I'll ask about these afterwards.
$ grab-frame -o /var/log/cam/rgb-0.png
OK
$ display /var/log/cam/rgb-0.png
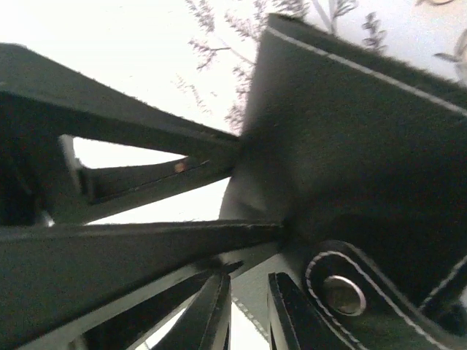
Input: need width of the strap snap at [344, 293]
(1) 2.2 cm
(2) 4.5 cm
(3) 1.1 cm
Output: 3
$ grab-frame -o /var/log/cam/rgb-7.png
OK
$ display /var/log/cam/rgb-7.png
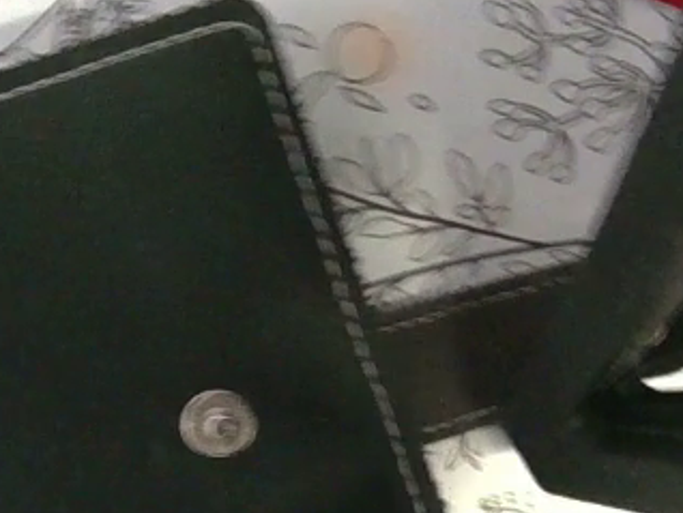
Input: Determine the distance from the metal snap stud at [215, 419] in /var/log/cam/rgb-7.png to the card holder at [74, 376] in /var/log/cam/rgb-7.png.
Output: 1.9 cm
